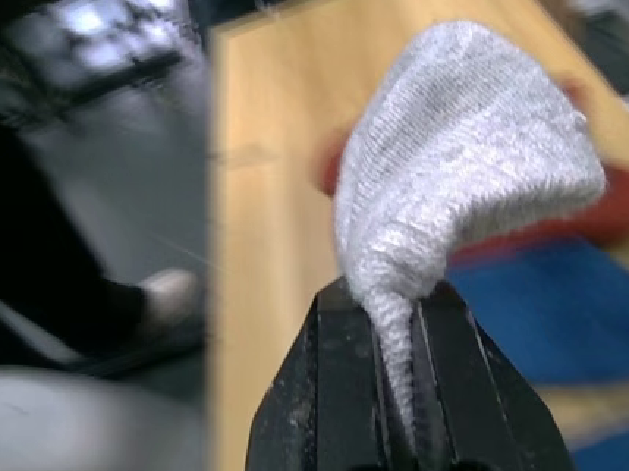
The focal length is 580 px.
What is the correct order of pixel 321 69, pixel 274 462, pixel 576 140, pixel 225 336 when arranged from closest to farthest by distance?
1. pixel 274 462
2. pixel 576 140
3. pixel 225 336
4. pixel 321 69

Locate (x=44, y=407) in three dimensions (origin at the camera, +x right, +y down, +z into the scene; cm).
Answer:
(-16.6, 10.6, 35.3)

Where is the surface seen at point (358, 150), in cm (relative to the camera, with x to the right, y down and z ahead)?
(0.8, -1.6, 10.8)

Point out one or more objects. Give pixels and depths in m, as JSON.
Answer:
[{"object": "soft knit grey sock", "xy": [459, 178], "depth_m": 0.083}]

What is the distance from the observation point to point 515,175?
0.082m

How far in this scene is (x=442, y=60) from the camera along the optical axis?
0.337 feet

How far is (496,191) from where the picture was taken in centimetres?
8.0

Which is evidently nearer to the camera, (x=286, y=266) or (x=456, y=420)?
(x=456, y=420)

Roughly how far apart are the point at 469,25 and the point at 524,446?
78 millimetres

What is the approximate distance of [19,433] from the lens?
33.9 cm

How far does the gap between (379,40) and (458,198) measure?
1.456 ft

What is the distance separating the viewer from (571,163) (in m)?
0.085

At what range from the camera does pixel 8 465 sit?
32.9cm

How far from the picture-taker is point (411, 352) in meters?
0.071

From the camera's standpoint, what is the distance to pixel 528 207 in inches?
3.21

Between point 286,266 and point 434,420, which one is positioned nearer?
point 434,420

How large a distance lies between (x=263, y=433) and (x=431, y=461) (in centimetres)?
1.9
